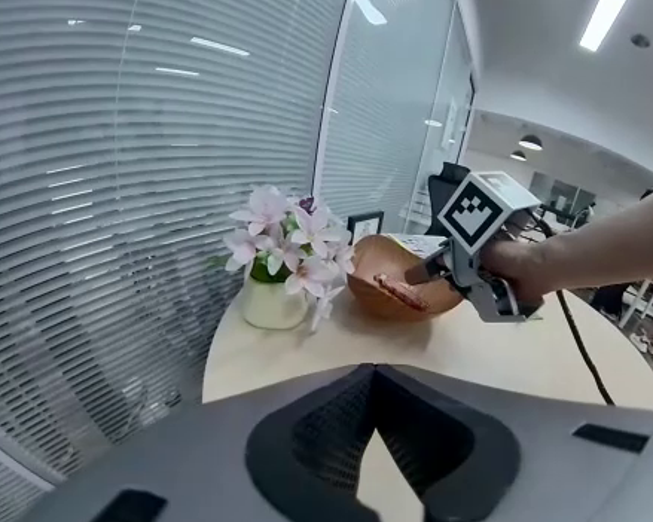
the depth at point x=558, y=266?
147 mm

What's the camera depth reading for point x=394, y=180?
1223 mm

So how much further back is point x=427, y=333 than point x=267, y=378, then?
82 mm

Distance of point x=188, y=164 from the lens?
445 mm

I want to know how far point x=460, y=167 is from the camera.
1579 mm

